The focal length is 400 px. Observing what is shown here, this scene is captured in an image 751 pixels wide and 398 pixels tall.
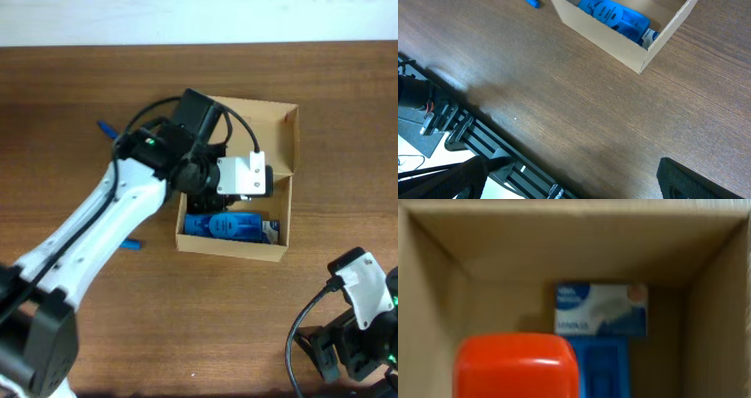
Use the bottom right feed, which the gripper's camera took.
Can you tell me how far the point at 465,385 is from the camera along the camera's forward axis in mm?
57

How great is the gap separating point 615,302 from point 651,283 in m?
0.03

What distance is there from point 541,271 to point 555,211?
7.1 centimetres

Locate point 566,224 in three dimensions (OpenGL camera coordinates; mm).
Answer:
(-4, 30, -169)

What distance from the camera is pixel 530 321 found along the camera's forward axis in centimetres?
24.9

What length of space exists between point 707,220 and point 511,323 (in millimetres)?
133

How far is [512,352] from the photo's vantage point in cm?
6.0

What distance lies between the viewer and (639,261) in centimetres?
20.6

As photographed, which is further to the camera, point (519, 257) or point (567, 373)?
point (519, 257)

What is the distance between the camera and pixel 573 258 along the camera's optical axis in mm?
207

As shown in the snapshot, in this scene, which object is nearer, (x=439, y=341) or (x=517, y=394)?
(x=517, y=394)

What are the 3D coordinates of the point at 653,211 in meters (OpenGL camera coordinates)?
(0.028, 0.032, -0.159)

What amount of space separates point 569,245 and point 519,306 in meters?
0.07

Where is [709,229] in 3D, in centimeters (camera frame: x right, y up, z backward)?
(5.2, 2.7, -17.0)

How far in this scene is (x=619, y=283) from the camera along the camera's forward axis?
0.23 meters

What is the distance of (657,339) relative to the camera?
0.24 m

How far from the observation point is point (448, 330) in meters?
0.23

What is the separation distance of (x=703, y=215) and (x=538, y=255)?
0.08 metres

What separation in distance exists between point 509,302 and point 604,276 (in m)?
0.06

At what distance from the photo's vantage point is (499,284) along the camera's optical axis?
0.26 meters
